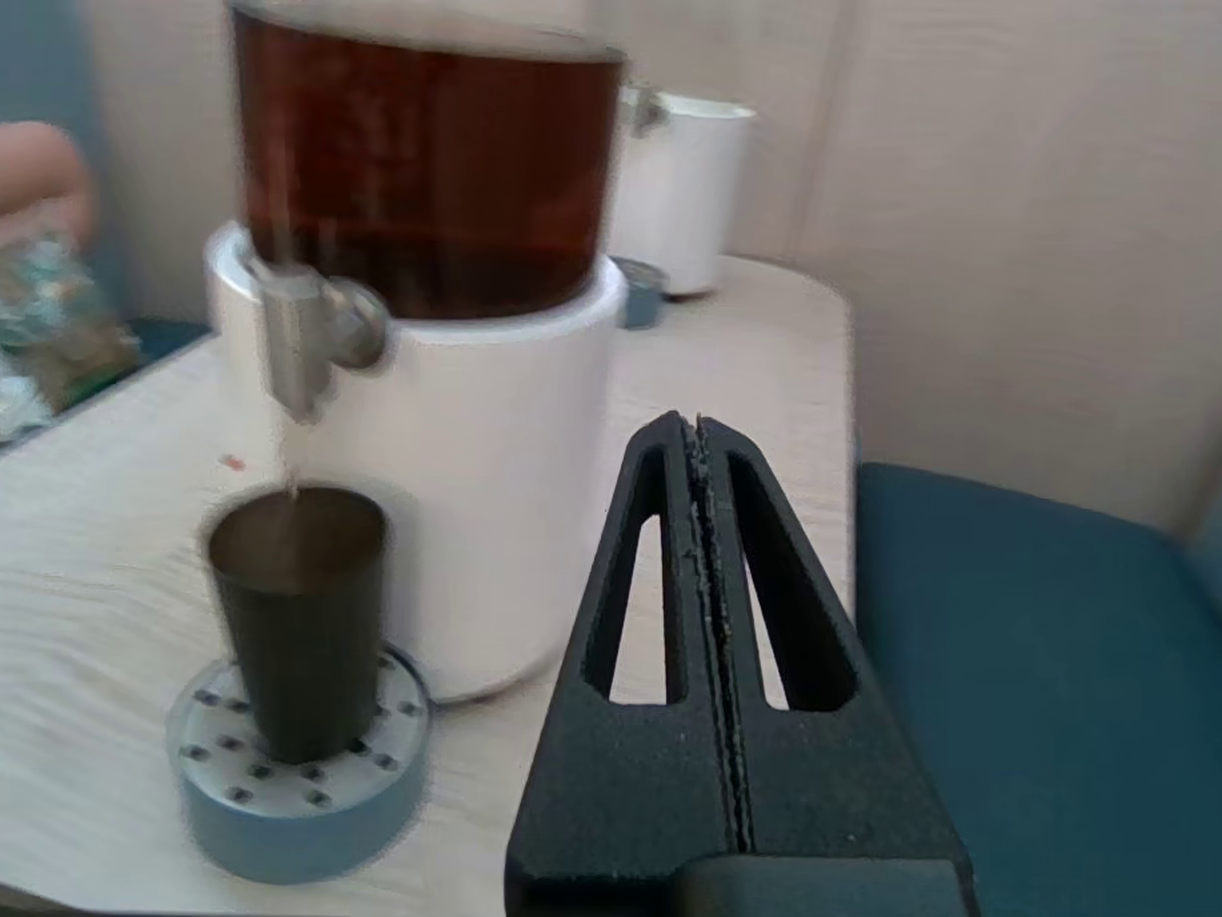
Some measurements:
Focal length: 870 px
What gripper opening do I need for the matte black cup at (296,613)?
0.064 meters.

How far away from the viewer does the perforated round drip tray at (300,785) sit?
0.393 meters.

Check the length of the matte black cup at (296,613).
0.124 meters.

Compute the depth of the matte black cup at (296,613) in camera coordinates.
0.345 meters.

Give the depth of the brushed-steel dispenser tap at (296,333) relative to the camera.
0.325 meters.

